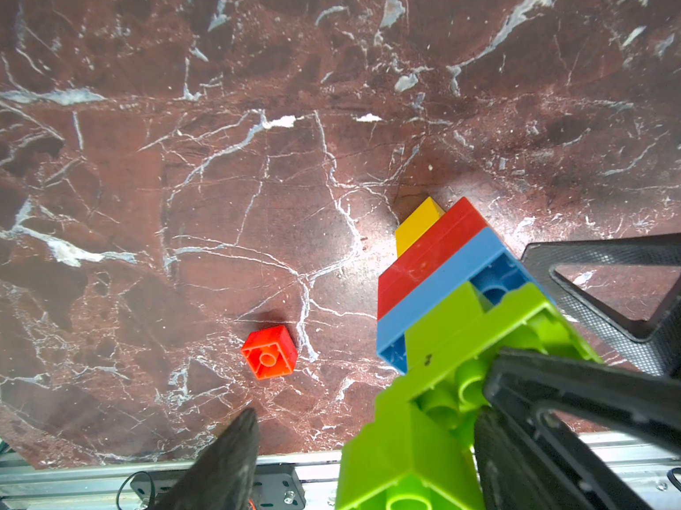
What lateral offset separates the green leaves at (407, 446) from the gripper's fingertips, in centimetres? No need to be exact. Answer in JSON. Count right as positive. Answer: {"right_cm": 1}
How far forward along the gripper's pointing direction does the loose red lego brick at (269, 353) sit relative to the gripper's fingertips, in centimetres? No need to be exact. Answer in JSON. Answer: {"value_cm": 11}
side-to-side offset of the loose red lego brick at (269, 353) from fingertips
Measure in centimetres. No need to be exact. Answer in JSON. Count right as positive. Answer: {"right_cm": -8}
